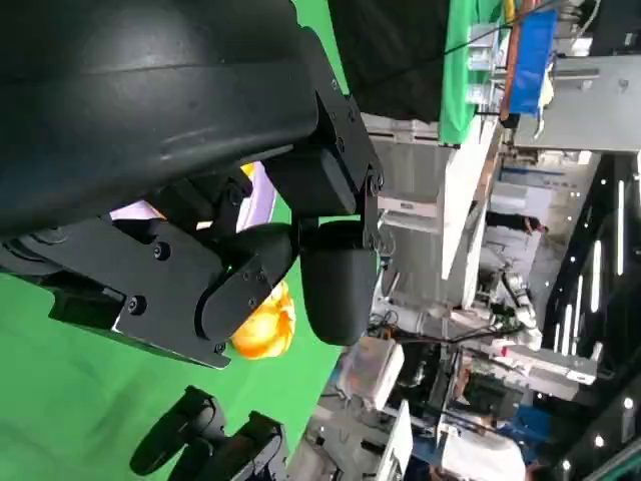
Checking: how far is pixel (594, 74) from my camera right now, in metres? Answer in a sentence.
Pixel (594, 74) has a depth from the camera of 1.379 m.
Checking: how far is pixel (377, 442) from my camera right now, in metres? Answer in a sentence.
The distance from the camera to pixel (377, 442) is 1.699 m.
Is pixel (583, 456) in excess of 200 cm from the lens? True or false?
True
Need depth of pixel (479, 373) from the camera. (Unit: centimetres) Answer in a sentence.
The camera is separated from pixel (479, 373) by 326.4 cm.
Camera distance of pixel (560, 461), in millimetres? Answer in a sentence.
Relative to the camera, pixel (560, 461) sits at a depth of 4680 mm.
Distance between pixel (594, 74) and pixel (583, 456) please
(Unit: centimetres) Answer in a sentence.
The vector from pixel (594, 74) to pixel (583, 456) has a length of 479.1 cm.
